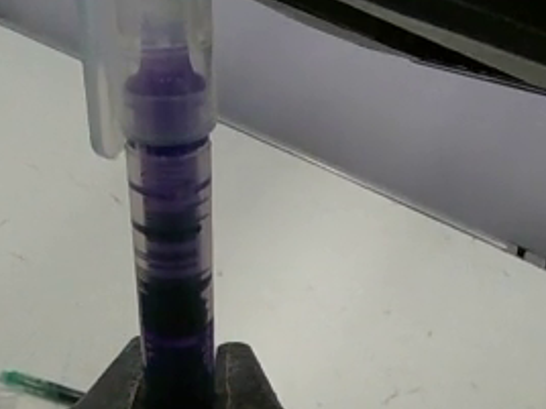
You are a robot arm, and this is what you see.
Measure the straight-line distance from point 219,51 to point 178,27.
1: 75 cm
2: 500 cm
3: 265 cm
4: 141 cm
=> 1
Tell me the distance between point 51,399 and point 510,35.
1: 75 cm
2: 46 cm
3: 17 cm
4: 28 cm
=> 2
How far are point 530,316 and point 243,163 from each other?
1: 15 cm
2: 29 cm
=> 2
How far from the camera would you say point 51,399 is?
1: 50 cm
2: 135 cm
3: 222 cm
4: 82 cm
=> 1
